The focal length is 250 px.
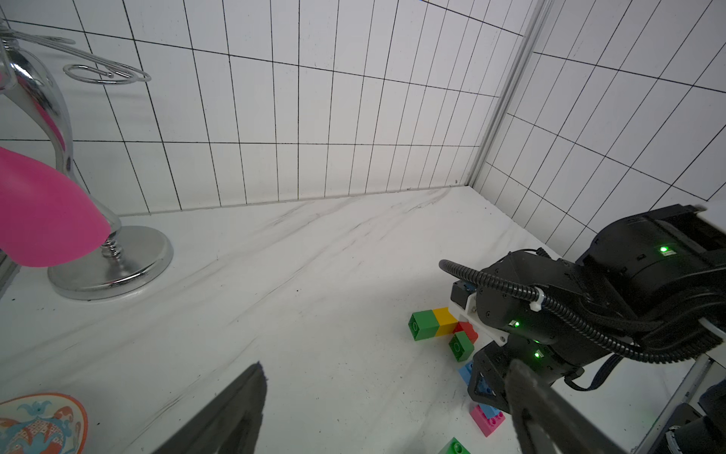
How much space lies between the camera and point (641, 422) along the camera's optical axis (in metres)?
0.400

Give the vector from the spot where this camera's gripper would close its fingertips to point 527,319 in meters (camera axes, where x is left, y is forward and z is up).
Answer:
(-0.120, 0.107, -0.017)

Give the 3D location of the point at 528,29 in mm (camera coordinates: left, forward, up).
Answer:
(-427, 714, 523)

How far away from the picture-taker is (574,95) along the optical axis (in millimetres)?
665

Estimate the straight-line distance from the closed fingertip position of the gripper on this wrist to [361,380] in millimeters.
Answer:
307

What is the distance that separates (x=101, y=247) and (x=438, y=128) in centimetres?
77.6

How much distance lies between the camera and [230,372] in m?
0.336

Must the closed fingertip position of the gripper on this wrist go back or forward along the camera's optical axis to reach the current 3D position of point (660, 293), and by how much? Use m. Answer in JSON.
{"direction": "forward", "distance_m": 0.082}

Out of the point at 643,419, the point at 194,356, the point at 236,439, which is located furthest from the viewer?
the point at 643,419

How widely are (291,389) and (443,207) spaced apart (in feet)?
2.024

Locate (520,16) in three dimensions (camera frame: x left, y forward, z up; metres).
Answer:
(-0.384, 0.680, 0.530)

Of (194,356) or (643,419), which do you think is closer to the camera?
(194,356)

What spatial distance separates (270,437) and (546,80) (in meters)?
0.954

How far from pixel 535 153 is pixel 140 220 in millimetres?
991

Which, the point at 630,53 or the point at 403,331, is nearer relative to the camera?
the point at 403,331

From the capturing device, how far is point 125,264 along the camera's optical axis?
0.401 metres

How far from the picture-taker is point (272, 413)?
31.2 centimetres

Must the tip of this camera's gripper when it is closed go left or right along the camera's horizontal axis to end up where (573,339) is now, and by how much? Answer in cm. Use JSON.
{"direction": "right", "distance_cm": 16.4}

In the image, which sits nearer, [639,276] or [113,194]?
[639,276]

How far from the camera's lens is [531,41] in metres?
0.719

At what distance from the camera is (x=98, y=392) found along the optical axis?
0.293m

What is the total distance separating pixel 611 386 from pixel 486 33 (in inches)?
30.45

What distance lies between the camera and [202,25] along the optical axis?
421mm

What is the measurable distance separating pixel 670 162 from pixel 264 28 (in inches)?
33.64

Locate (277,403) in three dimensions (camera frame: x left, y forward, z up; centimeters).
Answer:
(12.3, 32.1, -20.6)

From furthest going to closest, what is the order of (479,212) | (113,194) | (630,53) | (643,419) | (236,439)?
(479,212) > (630,53) > (113,194) > (643,419) > (236,439)

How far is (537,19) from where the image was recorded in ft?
2.290
